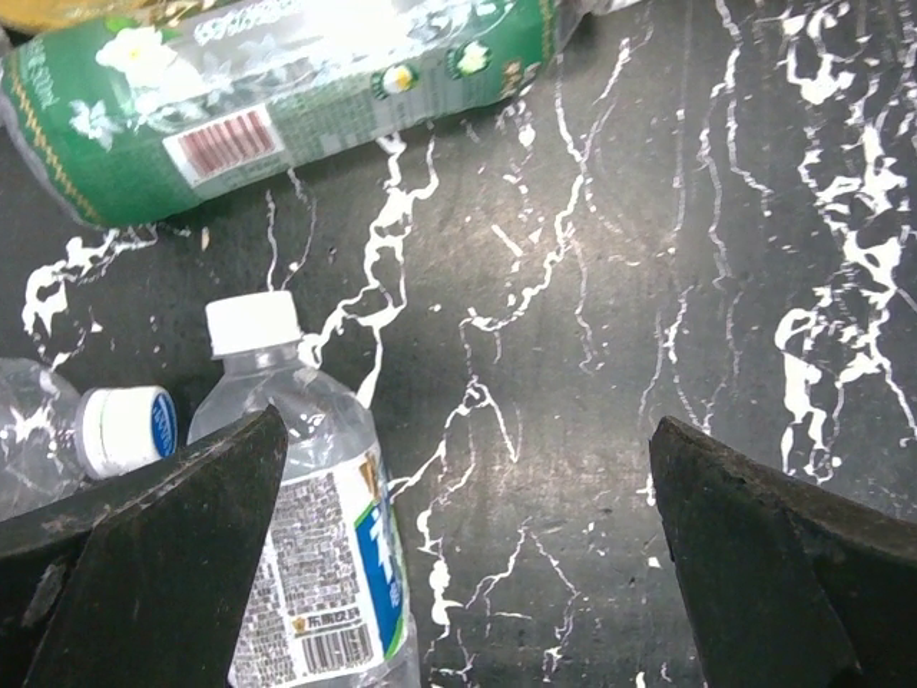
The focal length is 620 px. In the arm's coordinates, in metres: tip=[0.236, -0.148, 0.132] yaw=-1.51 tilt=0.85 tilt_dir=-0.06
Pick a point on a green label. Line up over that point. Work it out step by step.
Green label: pixel (178, 99)
Going straight down, the gripper lands at: (435, 384)
Offset right in the picture ≈ -0.082 m
Offset up in the picture ≈ 0.094 m
Picture right, in the arm's axes = (cos(yaw), sin(yaw)) = (cos(-1.51), sin(-1.51)) = (0.061, -0.998)
Picture up, in the arm's axes = (-sin(yaw), cos(yaw)) = (0.998, 0.061)
Move = offset right · picture right + offset up · picture up = -0.082 · (0.061, -0.998) + 0.094 · (0.998, 0.061) = (0.089, 0.088) m
Goal = tip + move = (0.236, -0.148) + (0.089, 0.088) = (0.325, -0.060) m
Distance to move = √(0.089² + 0.088²) = 0.125 m
Lined up already (within 0.02 m)? 0.125 ≥ 0.02, so no
